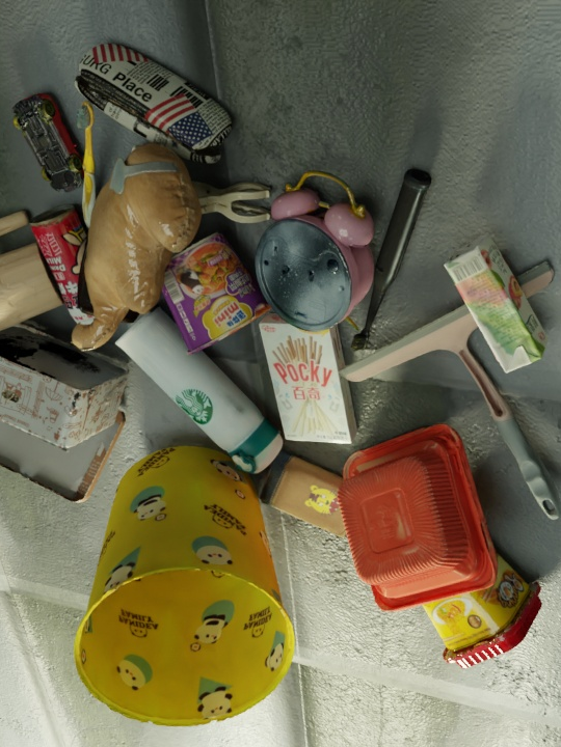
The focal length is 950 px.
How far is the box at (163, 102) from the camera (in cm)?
93.2
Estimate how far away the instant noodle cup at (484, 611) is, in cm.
109.6
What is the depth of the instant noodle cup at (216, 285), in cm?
101.0
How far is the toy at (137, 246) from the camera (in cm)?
94.7
